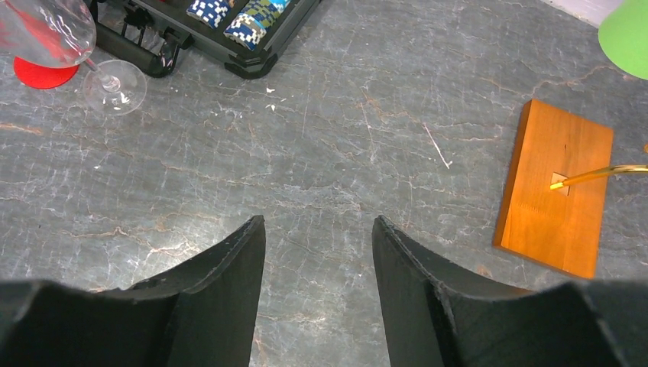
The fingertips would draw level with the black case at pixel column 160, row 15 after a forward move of 32 cm.
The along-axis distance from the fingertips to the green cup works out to 20 cm.
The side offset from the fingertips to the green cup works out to 26 cm right.
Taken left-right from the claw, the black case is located 19 cm left.
